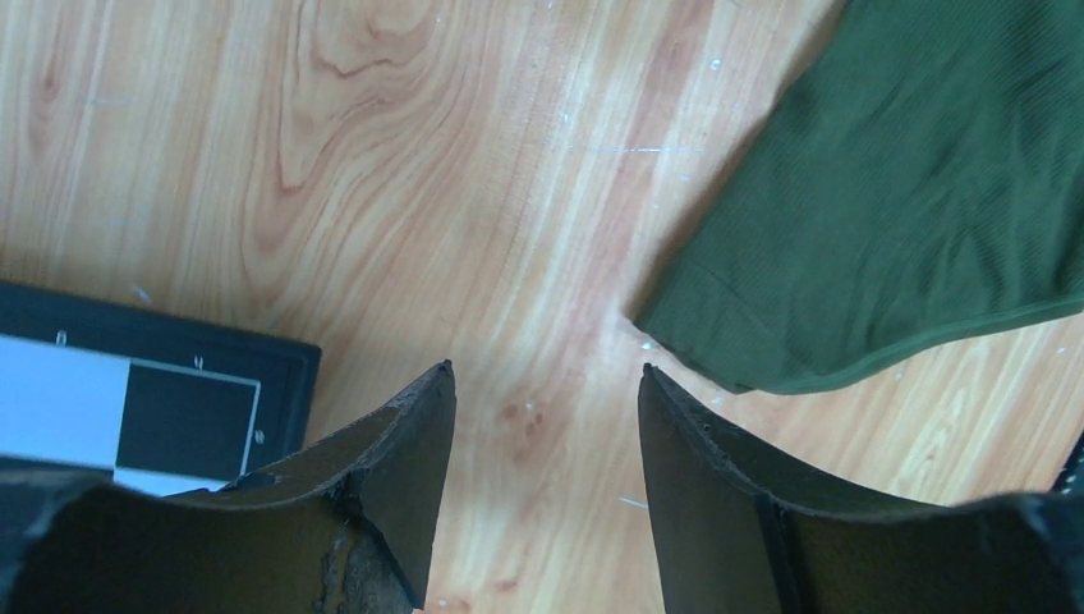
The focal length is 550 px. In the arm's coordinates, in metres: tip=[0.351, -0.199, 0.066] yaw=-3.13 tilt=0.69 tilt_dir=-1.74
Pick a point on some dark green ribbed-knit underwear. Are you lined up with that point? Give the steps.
Dark green ribbed-knit underwear: at (886, 243)
Spot straight below the gripper: (525, 327)
Gap right in the image ≈ 0.142 m
Gap up in the image ≈ 0.031 m
Image right, in the arm's axes = (cos(yaw), sin(yaw)) = (cos(-3.13), sin(-3.13)) = (-1.000, -0.012)
Image up, in the arm's axes = (-sin(yaw), cos(yaw)) = (0.012, -1.000)
Move = gap right × image right + gap up × image up = 0.142 × (-1.000, -0.012) + 0.031 × (0.012, -1.000) = (-0.142, -0.033) m
New position = tip + move = (0.351, -0.199) + (-0.142, -0.033) = (0.209, -0.232) m
Length of the move = √((-0.142)² + (-0.033)²) = 0.146 m
Lined up (within 0.02 m)? 0.146 ≥ 0.02, so no
